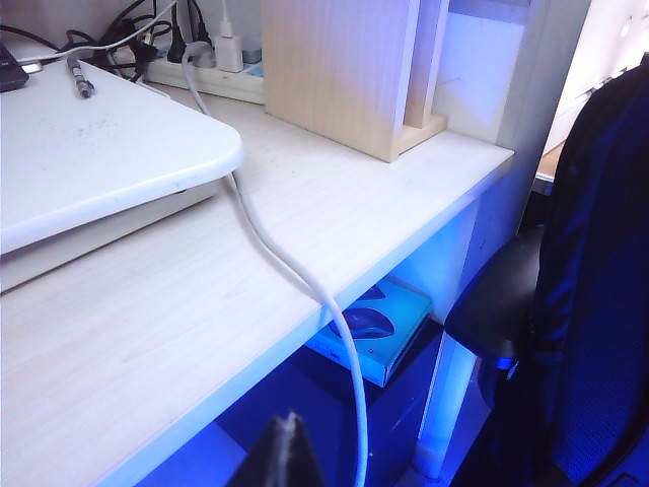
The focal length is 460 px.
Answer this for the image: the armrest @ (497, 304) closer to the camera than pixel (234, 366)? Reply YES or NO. NO
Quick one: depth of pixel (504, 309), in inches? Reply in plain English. Pixel (504, 309) is at a depth of 17.4in.
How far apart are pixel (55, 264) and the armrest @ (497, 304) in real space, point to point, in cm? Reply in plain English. Between pixel (55, 264) and the armrest @ (497, 304), the distance is 37.5cm.
